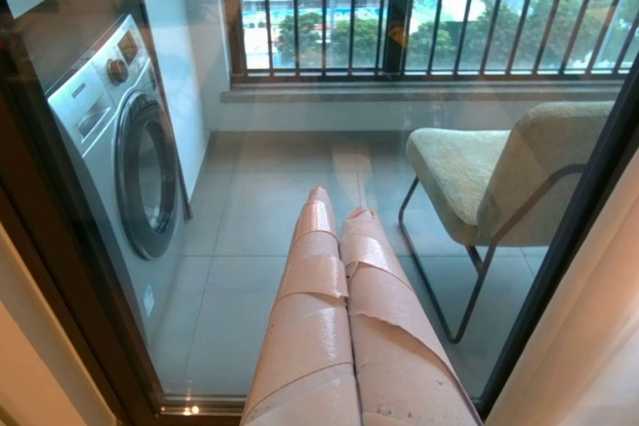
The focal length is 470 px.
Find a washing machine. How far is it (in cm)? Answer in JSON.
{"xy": [108, 107], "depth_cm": 72.5}
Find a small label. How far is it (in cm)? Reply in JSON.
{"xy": [149, 293], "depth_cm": 104.1}
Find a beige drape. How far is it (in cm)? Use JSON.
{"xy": [627, 394], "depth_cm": 87.2}
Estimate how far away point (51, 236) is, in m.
0.787
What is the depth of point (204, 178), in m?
0.821
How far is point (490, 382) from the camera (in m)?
1.160
